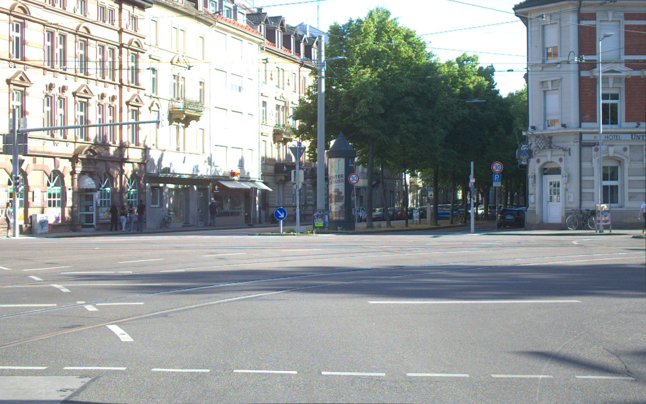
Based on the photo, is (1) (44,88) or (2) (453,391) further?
(1) (44,88)

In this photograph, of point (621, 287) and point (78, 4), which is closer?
point (621, 287)

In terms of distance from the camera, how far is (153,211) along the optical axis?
69.9 meters

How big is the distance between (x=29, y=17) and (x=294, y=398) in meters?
55.4

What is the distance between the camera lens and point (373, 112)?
64.8 metres

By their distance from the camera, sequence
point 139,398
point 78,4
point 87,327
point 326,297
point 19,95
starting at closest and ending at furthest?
point 139,398 → point 87,327 → point 326,297 → point 19,95 → point 78,4

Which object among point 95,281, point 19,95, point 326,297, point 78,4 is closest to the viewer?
point 326,297

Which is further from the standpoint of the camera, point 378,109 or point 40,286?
point 378,109

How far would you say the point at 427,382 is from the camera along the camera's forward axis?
919 cm

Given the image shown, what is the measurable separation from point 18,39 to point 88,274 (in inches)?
1637

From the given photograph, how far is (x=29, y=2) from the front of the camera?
60.1 m

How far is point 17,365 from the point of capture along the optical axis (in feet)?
31.9

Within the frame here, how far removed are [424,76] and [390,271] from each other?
4799 cm

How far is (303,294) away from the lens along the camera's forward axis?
1664 centimetres

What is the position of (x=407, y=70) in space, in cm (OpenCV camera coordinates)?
(530, -778, 7084)

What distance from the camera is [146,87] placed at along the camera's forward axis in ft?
242

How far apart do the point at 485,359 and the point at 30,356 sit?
13.3 ft

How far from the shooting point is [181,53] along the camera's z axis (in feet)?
260

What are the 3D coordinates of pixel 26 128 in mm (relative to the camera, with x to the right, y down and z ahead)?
(-14477, -3397, 56743)

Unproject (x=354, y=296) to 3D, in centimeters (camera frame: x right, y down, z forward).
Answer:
(48, 139, 1632)

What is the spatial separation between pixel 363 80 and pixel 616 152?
16028 mm

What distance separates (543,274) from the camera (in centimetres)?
2082

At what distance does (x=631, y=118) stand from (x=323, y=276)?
1558 inches
